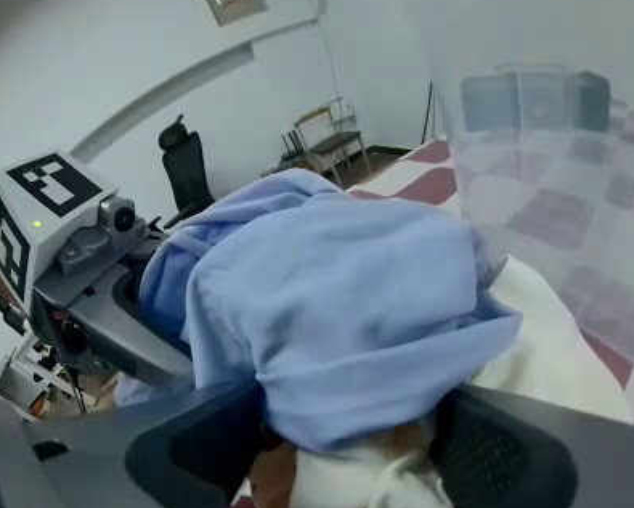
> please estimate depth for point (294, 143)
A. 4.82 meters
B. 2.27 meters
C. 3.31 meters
B.
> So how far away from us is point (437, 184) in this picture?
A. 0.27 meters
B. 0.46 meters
A.
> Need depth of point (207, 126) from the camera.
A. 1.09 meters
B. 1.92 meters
B.
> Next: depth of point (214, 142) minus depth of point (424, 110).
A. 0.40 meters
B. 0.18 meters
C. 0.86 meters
A.
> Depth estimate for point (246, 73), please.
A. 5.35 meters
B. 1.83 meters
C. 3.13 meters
B.
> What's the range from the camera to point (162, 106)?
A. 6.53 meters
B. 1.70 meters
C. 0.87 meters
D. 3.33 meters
B.
